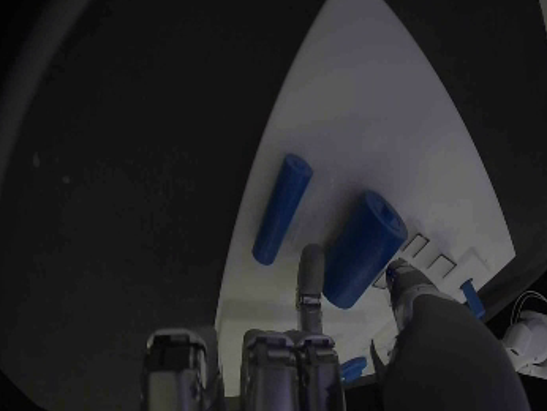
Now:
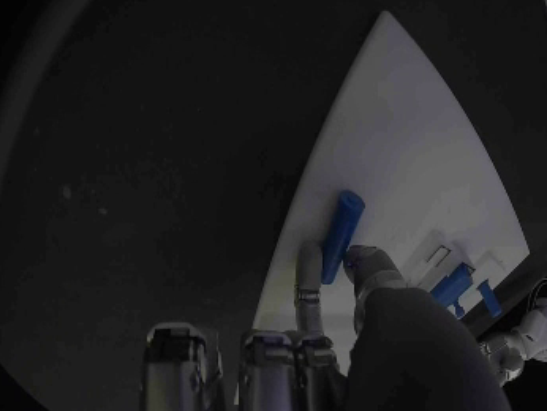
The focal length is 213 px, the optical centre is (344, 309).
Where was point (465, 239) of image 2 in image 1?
[447, 232]
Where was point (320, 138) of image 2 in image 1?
[279, 103]
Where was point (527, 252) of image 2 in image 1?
[513, 253]
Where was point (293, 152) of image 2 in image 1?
[251, 118]
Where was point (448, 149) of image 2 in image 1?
[425, 126]
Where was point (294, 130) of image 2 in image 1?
[252, 94]
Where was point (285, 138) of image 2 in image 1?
[242, 103]
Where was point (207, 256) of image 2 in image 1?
[166, 231]
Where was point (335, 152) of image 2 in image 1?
[296, 119]
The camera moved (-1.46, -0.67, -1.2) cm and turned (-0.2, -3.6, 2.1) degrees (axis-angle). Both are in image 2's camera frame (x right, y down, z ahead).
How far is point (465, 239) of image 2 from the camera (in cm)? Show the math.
Match in image 1: (447, 232)
Lens distortion: too large to triangulate
Depth by eye ≈ 18.1 cm
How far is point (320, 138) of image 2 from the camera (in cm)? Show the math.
Match in image 1: (279, 103)
Lens distortion: too large to triangulate
Depth by eye ≈ 8.6 cm
